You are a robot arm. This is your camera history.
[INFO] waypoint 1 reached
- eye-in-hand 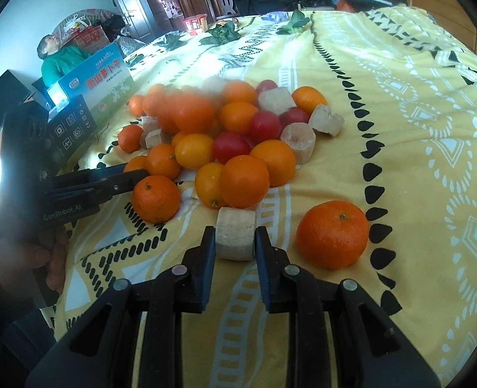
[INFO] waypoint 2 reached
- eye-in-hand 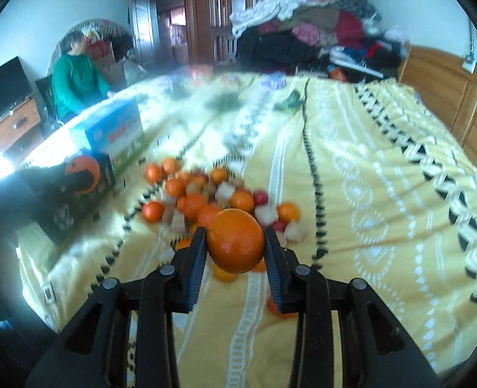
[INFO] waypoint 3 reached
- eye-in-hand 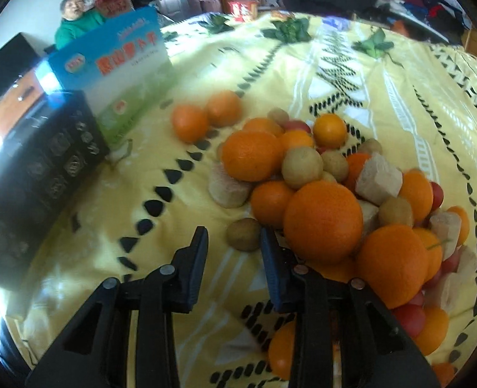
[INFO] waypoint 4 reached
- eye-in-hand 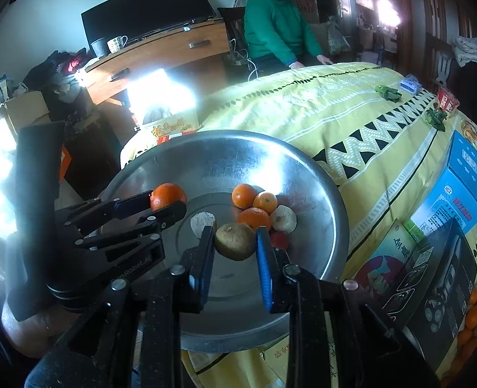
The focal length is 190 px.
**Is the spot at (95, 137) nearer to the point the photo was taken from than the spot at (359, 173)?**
No

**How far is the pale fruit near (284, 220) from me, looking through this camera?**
Around 238 mm.

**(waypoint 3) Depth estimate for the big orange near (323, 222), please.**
The big orange near (323, 222) sits about 81 mm away.

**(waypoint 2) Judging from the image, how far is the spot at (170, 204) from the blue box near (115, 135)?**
Approximately 217 mm.

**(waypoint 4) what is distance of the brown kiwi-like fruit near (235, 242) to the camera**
Roughly 107 mm from the viewpoint.

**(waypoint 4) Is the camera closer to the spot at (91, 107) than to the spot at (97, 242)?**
No

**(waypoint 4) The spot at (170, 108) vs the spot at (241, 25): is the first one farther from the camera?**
No

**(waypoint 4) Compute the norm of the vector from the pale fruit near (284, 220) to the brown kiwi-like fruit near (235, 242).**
approx 144 mm

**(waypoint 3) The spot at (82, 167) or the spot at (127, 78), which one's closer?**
The nearer one is the spot at (82, 167).

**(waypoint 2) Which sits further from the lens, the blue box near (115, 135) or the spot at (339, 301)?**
That's the blue box near (115, 135).

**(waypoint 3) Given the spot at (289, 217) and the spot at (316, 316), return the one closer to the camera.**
The closer one is the spot at (316, 316).

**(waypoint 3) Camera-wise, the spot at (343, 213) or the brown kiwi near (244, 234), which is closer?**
The spot at (343, 213) sits closer.

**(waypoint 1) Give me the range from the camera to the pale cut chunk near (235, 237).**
I'd estimate 111 mm.

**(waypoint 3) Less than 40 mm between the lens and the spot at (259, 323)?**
No

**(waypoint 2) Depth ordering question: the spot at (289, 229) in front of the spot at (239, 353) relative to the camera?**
No

